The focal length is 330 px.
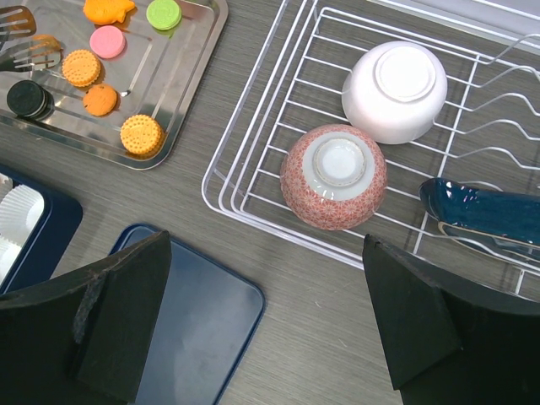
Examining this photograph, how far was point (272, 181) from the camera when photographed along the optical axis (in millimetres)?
382

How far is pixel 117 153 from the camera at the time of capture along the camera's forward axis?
40.1 cm

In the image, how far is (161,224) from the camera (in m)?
0.385

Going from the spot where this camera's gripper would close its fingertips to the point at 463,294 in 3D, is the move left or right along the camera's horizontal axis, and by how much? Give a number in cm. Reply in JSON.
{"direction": "right", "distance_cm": 5.0}

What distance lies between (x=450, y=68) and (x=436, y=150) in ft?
0.353

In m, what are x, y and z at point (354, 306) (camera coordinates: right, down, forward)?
(0.091, 0.114, 0.358)

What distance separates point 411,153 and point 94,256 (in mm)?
388

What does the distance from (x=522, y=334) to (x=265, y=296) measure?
32.4 cm

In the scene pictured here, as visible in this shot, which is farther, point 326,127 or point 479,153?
point 479,153

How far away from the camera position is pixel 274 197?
379mm

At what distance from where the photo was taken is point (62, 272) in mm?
380

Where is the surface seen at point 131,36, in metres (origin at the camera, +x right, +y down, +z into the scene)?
(-0.185, -0.219, 0.433)

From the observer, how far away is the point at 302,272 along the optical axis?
0.367 m

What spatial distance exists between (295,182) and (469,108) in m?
0.236

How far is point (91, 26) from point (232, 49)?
0.196 meters

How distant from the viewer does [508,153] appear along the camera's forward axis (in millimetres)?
374

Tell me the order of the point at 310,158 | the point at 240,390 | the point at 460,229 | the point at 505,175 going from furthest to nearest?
the point at 505,175
the point at 240,390
the point at 310,158
the point at 460,229

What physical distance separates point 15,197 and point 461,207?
0.455 meters

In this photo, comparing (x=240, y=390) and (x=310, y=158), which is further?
(x=240, y=390)

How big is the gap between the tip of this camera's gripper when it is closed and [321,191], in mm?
175

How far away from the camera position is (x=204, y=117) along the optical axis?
407 millimetres

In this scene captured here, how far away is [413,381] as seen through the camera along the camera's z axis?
0.096m

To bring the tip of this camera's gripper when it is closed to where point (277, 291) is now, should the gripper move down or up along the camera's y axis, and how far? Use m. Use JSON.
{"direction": "down", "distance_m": 0.081}

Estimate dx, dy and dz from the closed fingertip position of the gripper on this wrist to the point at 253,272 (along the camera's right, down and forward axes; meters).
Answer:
(-0.017, 0.060, 0.220)

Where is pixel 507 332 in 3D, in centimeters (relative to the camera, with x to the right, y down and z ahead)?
(4.2, 2.3, 5.8)

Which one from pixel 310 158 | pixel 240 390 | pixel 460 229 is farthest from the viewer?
pixel 240 390

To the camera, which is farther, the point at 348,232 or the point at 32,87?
the point at 32,87
